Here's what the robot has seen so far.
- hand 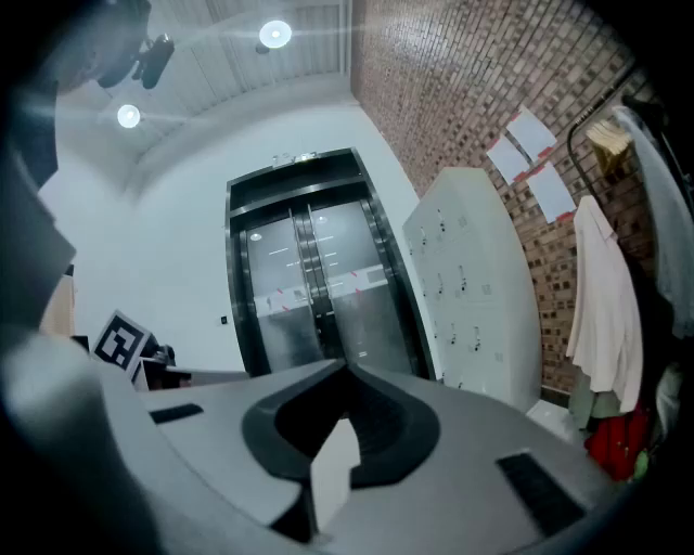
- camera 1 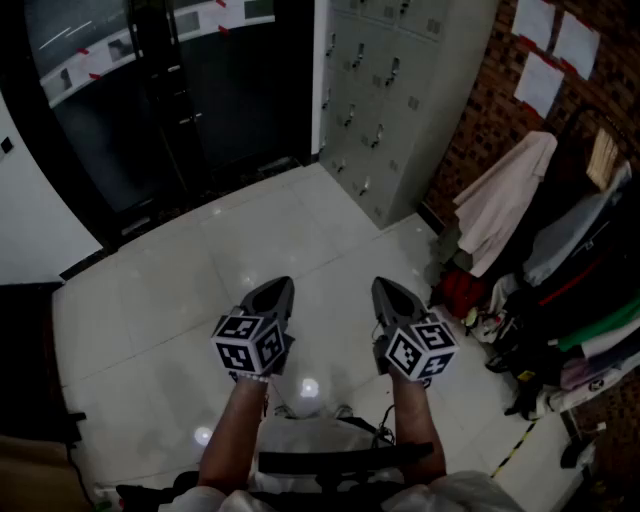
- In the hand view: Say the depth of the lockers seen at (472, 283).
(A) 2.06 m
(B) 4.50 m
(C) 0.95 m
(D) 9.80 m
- C
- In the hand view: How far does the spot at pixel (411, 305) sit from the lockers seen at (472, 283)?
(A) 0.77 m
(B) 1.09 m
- A
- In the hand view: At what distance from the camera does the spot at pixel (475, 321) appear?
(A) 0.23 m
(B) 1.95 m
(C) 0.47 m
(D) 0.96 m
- D
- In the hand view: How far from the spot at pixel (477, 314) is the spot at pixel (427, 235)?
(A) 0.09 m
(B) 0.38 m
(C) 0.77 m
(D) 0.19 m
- C
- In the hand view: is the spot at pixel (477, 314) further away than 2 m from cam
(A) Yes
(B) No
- B
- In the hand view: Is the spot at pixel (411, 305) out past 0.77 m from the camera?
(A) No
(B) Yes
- B
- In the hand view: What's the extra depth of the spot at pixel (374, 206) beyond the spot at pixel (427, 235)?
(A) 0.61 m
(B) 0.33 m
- A
